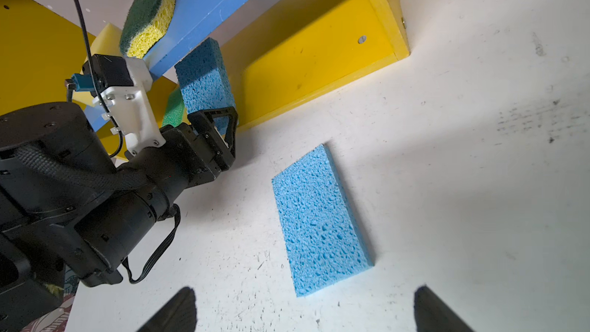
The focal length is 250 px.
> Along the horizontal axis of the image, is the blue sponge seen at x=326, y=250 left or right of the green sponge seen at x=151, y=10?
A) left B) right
B) right
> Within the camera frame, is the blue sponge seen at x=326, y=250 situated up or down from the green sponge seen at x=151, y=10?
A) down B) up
A) down
